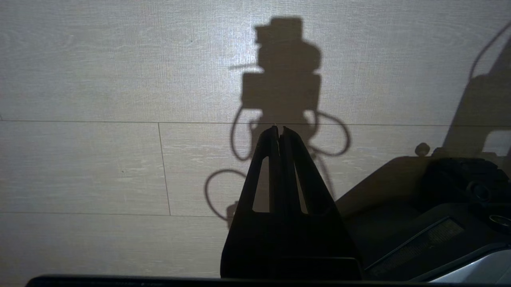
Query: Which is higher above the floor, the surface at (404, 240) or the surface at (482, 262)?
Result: surface at (482, 262)
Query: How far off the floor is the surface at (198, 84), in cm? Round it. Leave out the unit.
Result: 0
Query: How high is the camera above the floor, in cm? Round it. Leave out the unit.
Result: 44
